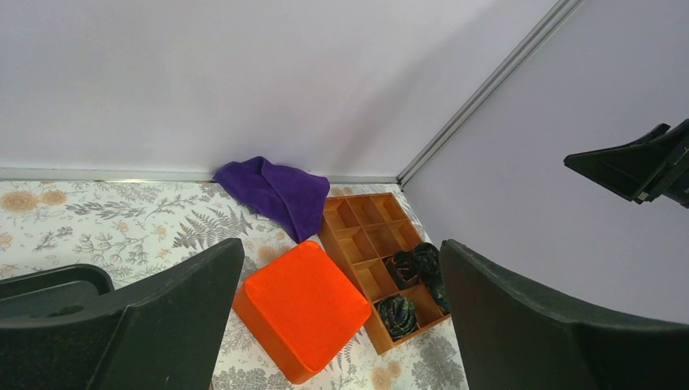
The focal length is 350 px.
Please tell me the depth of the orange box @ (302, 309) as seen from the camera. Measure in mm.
574 mm
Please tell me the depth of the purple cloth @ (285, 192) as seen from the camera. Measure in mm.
746 mm
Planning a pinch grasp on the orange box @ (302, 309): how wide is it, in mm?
190 mm
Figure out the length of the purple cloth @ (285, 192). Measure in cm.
21.0 cm
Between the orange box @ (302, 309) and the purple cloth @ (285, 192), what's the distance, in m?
0.266 m
